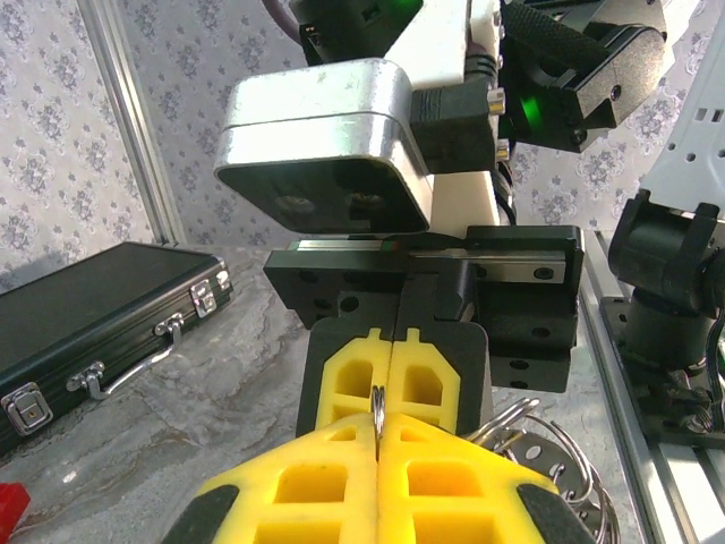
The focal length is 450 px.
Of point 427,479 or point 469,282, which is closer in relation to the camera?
point 427,479

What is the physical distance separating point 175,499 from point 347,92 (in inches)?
13.30

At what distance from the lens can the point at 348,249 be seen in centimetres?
14.8

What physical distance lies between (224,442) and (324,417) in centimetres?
28.4

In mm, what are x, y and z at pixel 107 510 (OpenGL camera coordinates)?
(-189, -172, -317)

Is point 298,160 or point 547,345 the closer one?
point 298,160

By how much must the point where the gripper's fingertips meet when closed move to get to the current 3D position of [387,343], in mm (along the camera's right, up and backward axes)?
(4, 15, -33)

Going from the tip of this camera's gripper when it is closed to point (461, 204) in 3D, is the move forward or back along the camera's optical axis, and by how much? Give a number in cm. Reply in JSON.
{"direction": "forward", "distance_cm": 3.7}

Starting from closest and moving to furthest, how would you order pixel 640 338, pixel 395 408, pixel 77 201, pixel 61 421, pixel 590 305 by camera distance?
pixel 395 408 < pixel 640 338 < pixel 61 421 < pixel 590 305 < pixel 77 201

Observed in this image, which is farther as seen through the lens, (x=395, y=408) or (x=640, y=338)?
(x=640, y=338)

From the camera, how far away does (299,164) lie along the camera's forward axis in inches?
3.42

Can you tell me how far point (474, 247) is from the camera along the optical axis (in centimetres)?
14.0

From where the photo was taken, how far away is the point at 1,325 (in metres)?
0.44

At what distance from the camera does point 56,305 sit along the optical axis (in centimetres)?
46.9

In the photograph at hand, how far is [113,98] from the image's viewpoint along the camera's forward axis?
0.76m

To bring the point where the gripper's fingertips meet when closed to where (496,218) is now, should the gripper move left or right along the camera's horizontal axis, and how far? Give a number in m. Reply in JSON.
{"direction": "right", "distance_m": 0.039}

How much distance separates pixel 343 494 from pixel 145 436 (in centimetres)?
37.8

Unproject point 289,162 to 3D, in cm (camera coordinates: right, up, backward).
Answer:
(-1.5, 2.2, -8.7)

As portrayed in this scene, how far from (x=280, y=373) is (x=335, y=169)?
0.38 m

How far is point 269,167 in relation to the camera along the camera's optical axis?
0.293ft

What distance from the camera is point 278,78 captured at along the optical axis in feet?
0.30

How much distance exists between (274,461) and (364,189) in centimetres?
5.4

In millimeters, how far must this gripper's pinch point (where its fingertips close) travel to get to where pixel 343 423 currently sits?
12

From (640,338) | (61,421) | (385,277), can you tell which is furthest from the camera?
(61,421)

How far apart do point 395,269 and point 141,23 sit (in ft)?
2.63

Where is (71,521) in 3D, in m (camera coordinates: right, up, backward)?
(-0.210, -0.177, -0.312)

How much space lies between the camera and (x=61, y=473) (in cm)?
35.2
